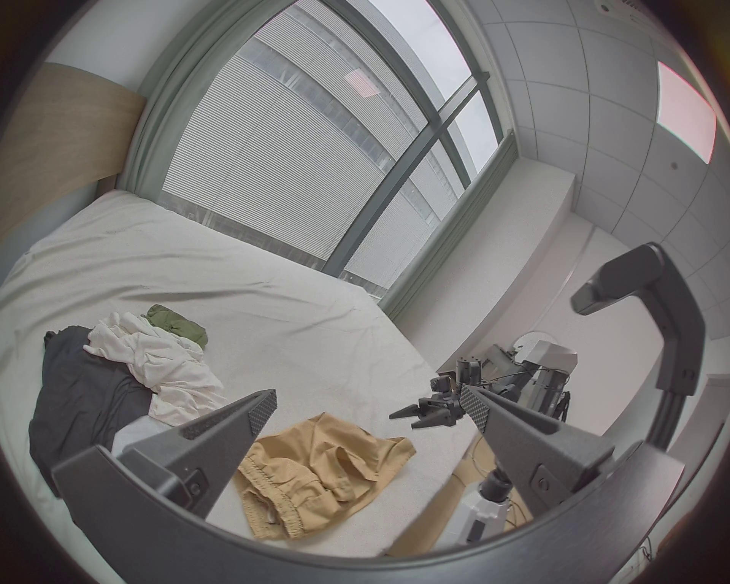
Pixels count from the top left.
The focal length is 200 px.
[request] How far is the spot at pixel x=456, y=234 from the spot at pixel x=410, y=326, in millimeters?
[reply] Approximately 1181 mm.
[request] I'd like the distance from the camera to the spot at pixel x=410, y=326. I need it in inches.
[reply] Maybe 89.4 in.
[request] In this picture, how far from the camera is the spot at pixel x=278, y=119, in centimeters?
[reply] It's 88.3 cm away.
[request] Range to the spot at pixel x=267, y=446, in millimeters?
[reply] Estimated at 285 mm.
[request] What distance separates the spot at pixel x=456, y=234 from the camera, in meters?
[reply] 2.040 m, roughly.
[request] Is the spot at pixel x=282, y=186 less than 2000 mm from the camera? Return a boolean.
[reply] true
